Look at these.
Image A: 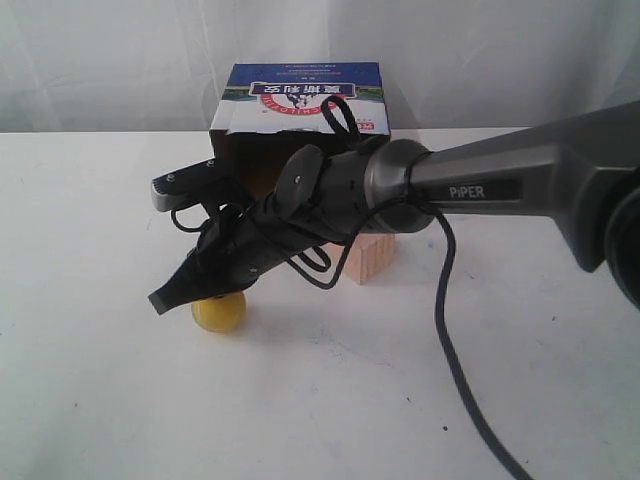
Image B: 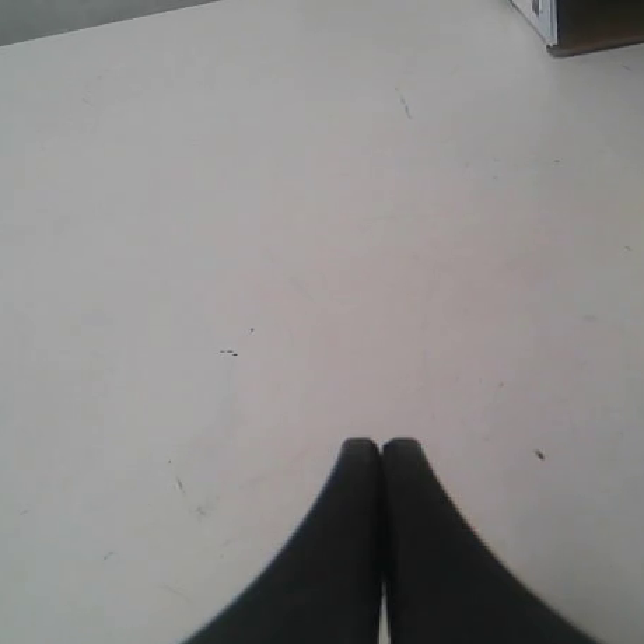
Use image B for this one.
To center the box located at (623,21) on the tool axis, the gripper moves 0.16 m right and 0.09 m up.
